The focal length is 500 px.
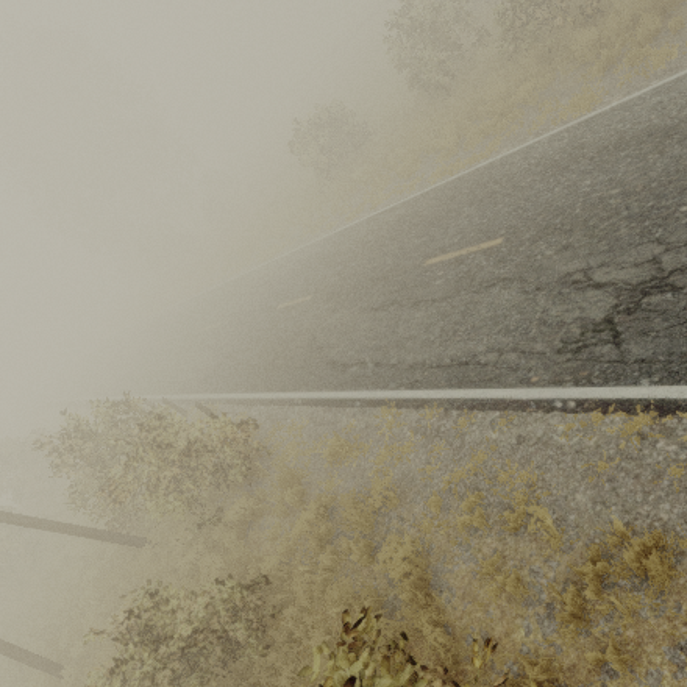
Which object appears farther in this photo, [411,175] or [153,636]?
[411,175]

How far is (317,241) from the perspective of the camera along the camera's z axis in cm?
1988

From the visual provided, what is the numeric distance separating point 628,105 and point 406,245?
569 cm

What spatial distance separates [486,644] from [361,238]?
13.3 m

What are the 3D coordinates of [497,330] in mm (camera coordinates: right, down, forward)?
(2706, -214, 8604)

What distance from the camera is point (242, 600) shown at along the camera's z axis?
829cm

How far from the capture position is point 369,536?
8.05m

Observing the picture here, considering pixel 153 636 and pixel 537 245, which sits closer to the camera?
pixel 153 636

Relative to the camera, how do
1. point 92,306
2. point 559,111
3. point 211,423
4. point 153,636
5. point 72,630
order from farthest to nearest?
point 92,306 → point 72,630 → point 559,111 → point 211,423 → point 153,636

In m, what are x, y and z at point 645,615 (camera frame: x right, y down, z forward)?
(3.01, 2.71, 4.54)

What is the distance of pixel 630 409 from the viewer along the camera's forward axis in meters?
5.99

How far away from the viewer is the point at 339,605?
7.26 m

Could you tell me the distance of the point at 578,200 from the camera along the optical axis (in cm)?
916

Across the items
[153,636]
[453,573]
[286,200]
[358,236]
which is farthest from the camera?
[286,200]

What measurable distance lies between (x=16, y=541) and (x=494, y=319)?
2116 cm

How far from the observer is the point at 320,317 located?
1459cm

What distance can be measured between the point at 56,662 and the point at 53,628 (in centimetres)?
335

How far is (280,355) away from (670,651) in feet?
40.2

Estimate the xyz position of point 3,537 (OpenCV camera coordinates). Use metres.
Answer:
(-13.37, 7.77, 20.31)

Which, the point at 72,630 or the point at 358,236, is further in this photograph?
the point at 358,236

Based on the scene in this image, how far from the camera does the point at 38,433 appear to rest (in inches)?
1059

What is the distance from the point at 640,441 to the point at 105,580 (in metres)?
14.1
